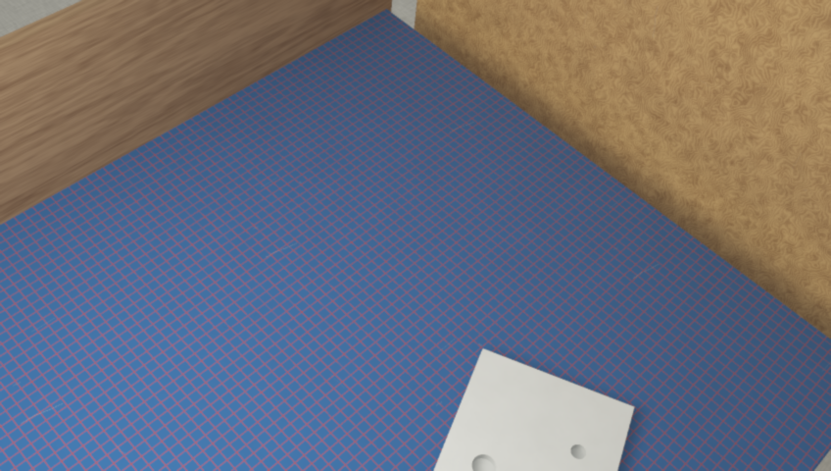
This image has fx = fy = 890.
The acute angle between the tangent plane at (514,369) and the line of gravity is 90°.
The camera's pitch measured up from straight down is 37°.
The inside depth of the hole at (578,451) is 0.011 m.
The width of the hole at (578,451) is 0.019 m.
